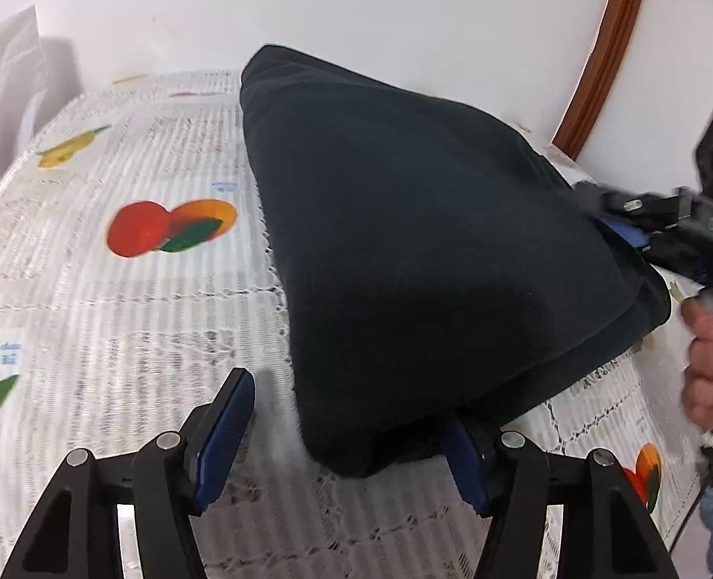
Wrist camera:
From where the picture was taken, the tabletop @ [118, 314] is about 13.0 cm away.
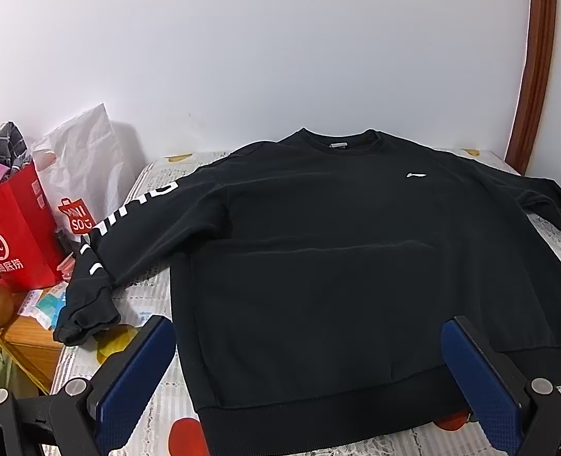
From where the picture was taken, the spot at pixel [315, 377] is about 26.4 cm away.
